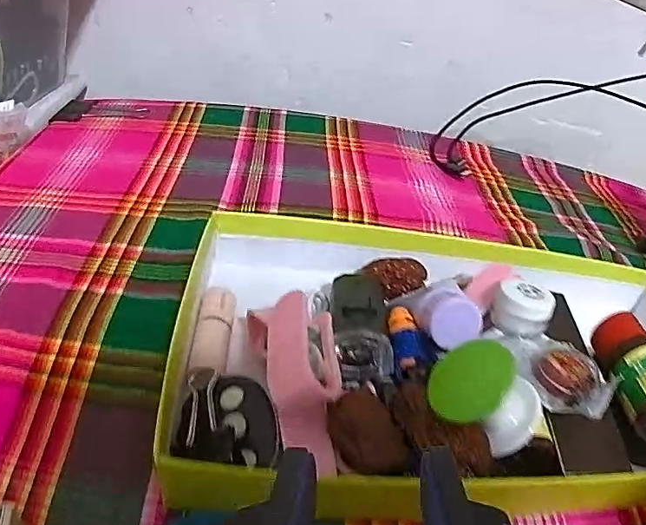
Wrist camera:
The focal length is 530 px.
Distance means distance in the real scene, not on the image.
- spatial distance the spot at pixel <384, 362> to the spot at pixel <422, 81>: 47.4 centimetres.
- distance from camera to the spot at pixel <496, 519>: 8.5 centimetres.
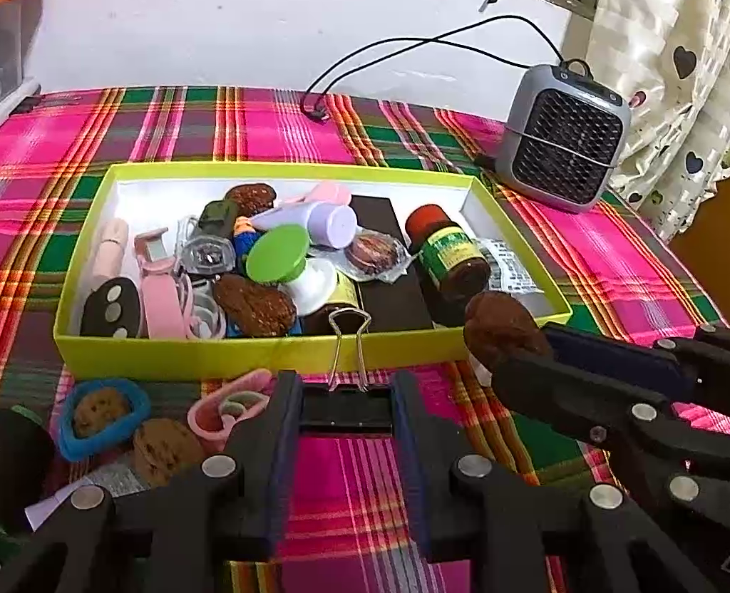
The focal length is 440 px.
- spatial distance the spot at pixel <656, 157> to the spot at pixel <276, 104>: 77.9 centimetres.
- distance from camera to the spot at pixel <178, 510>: 6.6 centimetres.
